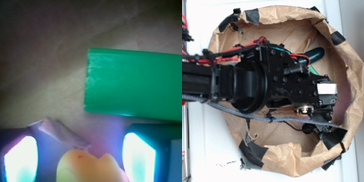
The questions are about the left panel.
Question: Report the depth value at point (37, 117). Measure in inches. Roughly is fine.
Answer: ~3 in.

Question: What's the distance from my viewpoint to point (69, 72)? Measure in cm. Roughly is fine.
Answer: ~7 cm.

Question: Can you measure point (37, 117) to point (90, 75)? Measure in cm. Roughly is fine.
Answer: ~4 cm.

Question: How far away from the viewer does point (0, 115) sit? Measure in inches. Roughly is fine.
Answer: ~3 in.

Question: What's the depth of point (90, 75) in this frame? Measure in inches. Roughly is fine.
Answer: ~3 in.

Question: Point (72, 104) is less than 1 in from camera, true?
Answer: No.

